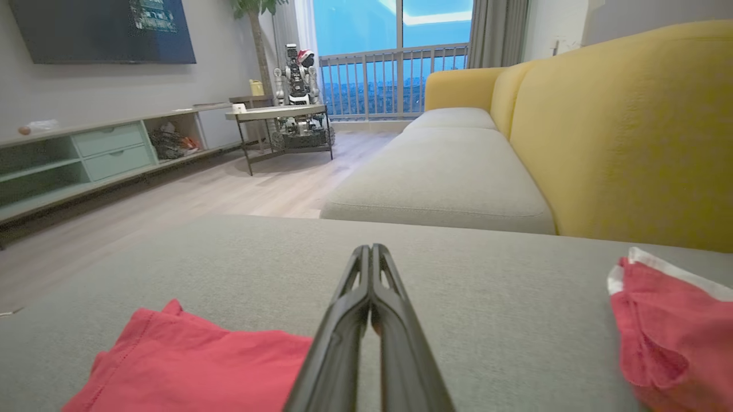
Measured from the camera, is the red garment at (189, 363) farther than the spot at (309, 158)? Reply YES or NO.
NO
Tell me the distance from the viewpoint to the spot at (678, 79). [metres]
About 0.348 m.
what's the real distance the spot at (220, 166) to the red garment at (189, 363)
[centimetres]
approx 238.6 cm
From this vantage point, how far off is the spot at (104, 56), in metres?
Depth: 1.768 m.
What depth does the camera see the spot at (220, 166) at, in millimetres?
I'd estimate 2308 mm.
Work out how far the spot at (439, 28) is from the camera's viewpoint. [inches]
Close to 111.2 in.
